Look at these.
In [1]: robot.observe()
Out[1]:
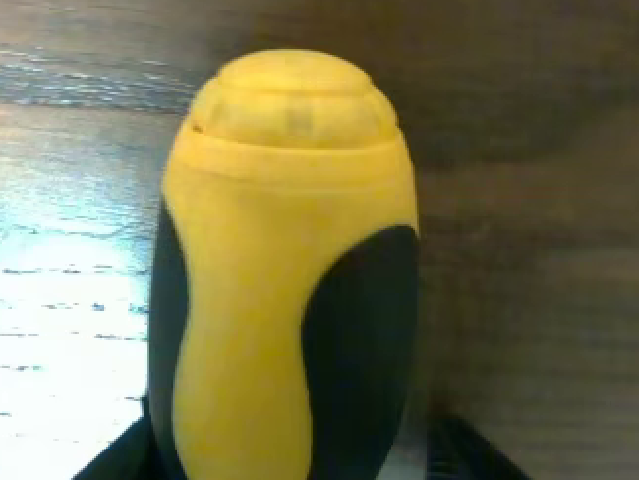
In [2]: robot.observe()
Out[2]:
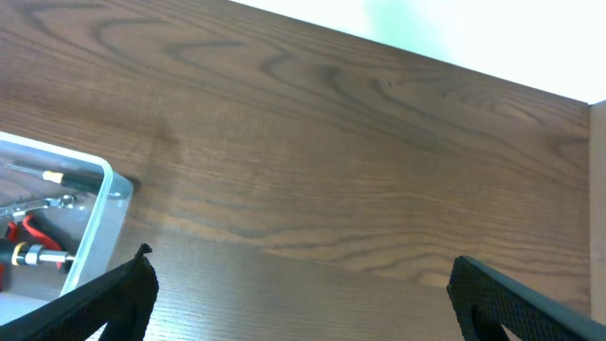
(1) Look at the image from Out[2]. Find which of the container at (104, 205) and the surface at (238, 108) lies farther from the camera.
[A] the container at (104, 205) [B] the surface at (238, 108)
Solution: B
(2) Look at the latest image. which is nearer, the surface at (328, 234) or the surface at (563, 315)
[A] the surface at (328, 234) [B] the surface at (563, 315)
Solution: B
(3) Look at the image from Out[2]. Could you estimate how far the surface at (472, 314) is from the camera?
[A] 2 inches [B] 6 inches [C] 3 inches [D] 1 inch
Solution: C
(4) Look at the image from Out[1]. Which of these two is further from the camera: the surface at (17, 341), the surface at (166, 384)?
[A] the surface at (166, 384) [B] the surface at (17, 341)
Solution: B
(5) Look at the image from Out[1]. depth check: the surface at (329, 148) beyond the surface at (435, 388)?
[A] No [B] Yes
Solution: A
